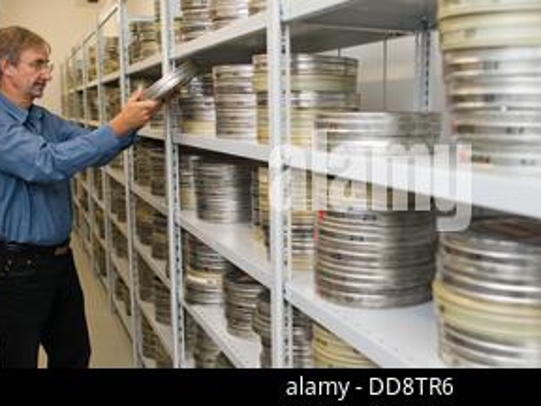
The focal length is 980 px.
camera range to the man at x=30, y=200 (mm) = 3456
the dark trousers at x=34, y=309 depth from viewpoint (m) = 3.47
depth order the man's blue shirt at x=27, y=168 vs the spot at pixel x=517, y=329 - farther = man's blue shirt at x=27, y=168
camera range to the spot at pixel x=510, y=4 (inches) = 74
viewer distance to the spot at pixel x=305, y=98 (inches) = 101
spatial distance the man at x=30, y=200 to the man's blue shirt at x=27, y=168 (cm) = 25
